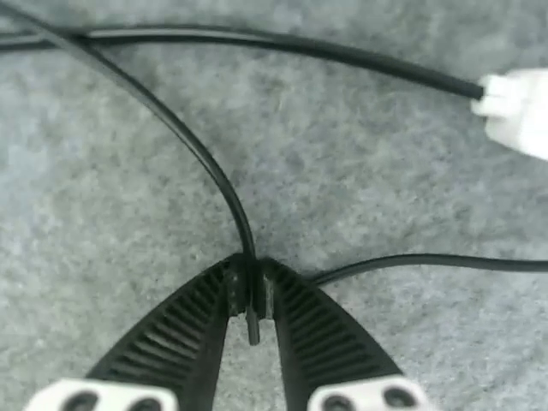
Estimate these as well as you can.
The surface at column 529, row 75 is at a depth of 0.11m.
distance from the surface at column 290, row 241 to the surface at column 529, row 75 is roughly 0.09m
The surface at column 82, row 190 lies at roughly 0.12m from the camera.
